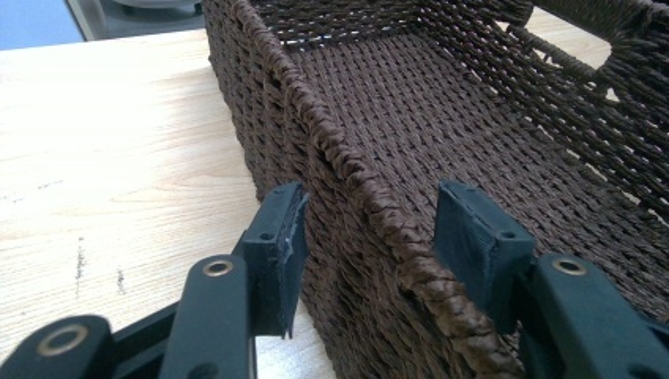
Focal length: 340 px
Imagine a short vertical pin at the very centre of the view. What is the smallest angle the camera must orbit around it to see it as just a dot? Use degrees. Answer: 42
